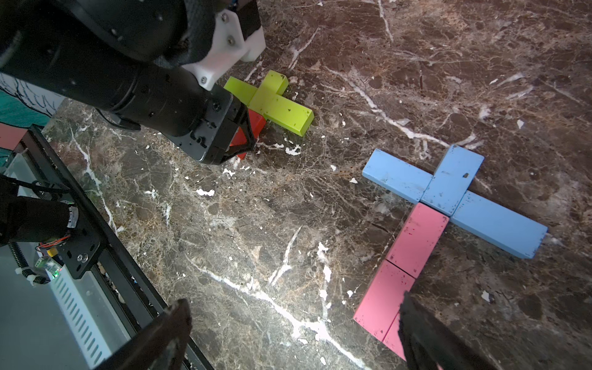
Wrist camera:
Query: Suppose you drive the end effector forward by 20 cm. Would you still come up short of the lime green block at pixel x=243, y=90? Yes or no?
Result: Yes
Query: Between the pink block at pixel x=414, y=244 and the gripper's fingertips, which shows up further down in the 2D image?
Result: The gripper's fingertips
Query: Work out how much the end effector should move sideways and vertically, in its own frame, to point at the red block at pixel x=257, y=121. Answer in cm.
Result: 5.0 cm left; 4.0 cm up
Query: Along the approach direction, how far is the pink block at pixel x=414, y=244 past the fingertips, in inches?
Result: 3.5 in
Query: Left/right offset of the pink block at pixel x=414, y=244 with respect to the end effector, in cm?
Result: 11.1 cm right
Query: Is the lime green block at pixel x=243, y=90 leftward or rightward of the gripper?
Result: Left
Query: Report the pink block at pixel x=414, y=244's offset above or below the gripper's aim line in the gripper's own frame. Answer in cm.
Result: 4.1 cm down
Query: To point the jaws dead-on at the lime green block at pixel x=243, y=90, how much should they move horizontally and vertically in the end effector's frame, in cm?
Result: 7.4 cm left; 7.4 cm up
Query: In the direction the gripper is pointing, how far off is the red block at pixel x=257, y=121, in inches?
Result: 8.9 in
